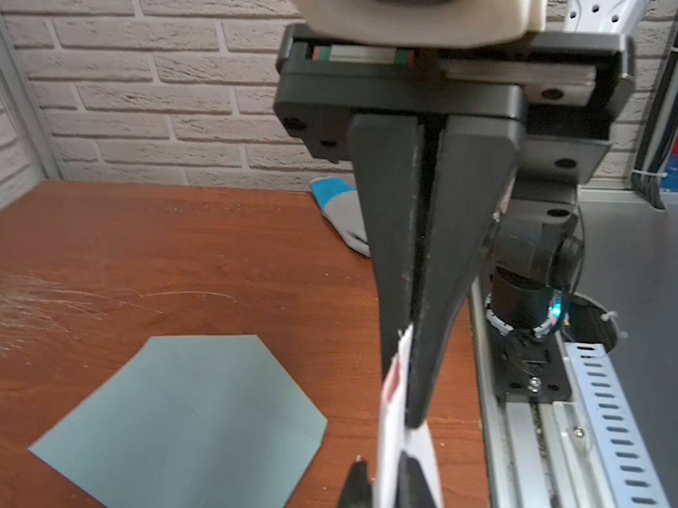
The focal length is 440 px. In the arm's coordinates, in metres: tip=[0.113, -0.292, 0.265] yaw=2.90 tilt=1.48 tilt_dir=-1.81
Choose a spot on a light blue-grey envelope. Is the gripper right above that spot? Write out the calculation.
Light blue-grey envelope: at (190, 443)
Spot straight below the gripper: (381, 483)
Gap right in the image ≈ -0.171 m
Gap up in the image ≈ 0.178 m
Image right, in the arm's axes = (cos(yaw), sin(yaw)) = (cos(2.90), sin(2.90)) = (-0.971, 0.239)
Image up, in the arm's axes = (-sin(yaw), cos(yaw)) = (-0.239, -0.971)
Move = gap right × image right + gap up × image up = -0.171 × (-0.971, 0.239) + 0.178 × (-0.239, -0.971) = (0.123, -0.214) m
Goal = tip + move = (0.113, -0.292) + (0.123, -0.214) = (0.236, -0.506) m
Distance to move = √(0.123² + (-0.214)²) = 0.247 m
Lined up (within 0.02 m)? 0.247 ≥ 0.02, so no
